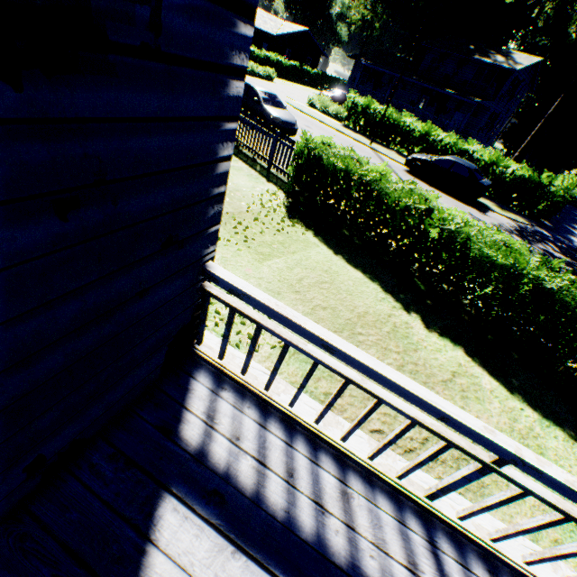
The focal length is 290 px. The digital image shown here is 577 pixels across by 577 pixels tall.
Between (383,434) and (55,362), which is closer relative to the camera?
(55,362)

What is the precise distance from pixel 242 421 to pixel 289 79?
5360 centimetres

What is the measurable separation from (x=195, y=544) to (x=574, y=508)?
2.40m

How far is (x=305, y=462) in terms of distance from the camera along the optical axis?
7.83 feet

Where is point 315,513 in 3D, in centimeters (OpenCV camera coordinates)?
(20, 167, 214)

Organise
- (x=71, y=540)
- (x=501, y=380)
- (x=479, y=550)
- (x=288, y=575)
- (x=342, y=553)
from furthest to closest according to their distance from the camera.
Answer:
1. (x=501, y=380)
2. (x=479, y=550)
3. (x=342, y=553)
4. (x=288, y=575)
5. (x=71, y=540)

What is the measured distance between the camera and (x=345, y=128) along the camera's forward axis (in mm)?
23297

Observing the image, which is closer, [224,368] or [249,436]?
[249,436]

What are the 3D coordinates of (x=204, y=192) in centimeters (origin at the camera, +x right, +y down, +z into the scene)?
(-51, -58, 175)

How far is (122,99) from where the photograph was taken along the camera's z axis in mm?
1053

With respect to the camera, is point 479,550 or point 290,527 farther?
point 479,550

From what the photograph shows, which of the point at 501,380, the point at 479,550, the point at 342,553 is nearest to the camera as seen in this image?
the point at 342,553

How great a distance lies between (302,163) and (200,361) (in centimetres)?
757

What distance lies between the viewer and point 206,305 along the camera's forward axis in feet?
7.99

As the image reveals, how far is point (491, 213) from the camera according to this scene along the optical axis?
16.1 meters

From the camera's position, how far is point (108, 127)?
1062 millimetres

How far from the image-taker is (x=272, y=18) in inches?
1762

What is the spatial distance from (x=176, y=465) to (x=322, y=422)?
47.8 inches

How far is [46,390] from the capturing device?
1.45 metres

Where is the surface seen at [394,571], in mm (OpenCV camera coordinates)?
(743, 1982, 2023)

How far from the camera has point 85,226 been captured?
3.87ft

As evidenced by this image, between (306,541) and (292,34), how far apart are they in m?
58.6

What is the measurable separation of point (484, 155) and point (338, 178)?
16.1 m
